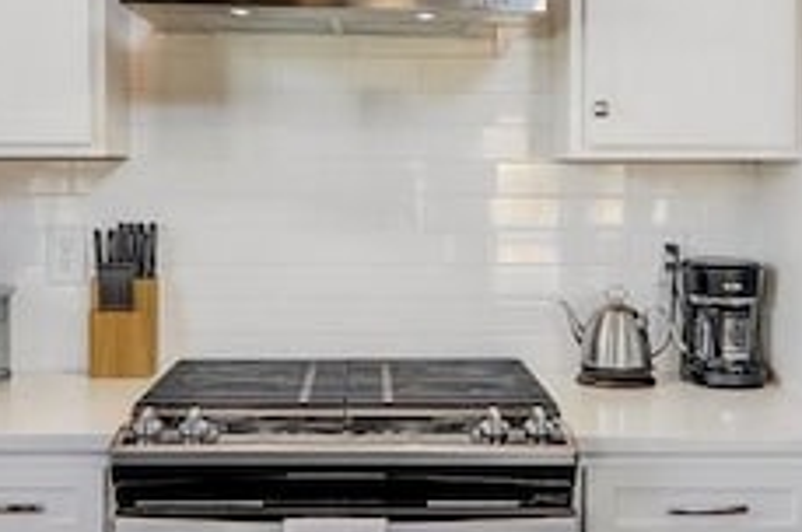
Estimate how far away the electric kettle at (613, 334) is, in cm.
282.6
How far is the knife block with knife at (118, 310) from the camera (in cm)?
287.7
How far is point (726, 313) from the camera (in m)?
2.791
